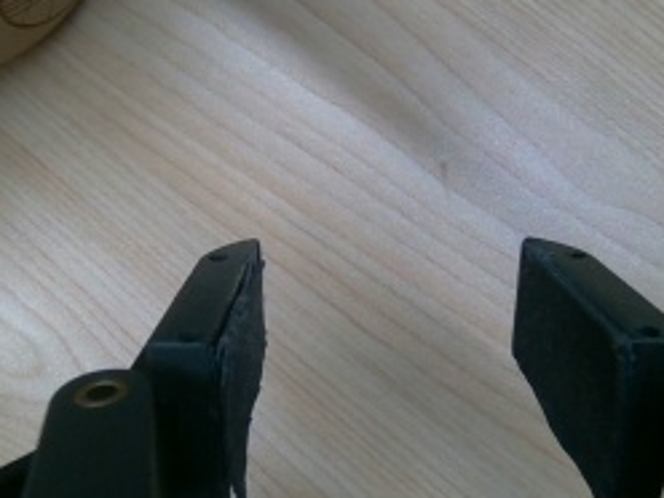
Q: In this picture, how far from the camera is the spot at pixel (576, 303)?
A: Approx. 8.1cm
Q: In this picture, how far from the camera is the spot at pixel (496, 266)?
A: Approx. 15.6cm
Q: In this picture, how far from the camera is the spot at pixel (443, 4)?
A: Approx. 16.3cm
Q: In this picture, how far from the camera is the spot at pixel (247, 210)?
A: Approx. 15.4cm
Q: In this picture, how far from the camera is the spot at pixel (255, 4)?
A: Approx. 15.9cm
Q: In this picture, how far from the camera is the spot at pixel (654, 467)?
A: Approx. 7.3cm
